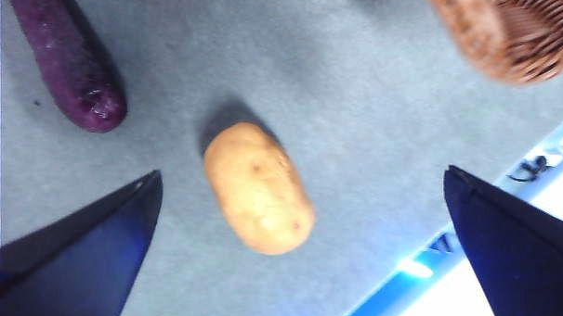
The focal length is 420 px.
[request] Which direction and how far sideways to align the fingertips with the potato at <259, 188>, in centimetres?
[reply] left 3
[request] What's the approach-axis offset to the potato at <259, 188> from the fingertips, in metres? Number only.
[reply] 0.11
